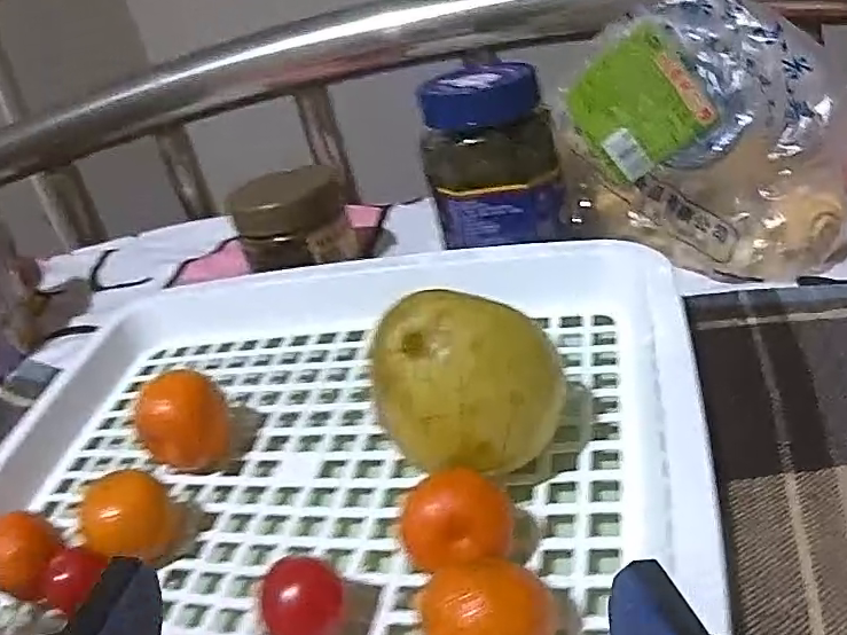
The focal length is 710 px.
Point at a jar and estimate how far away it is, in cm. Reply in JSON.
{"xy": [487, 144], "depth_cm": 32.6}
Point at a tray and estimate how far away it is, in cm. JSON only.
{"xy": [621, 486], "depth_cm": 23.8}
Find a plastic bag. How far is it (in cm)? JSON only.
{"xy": [711, 134], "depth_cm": 31.1}
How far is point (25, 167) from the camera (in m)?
0.639
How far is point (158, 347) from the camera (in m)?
0.414
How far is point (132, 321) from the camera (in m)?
0.409
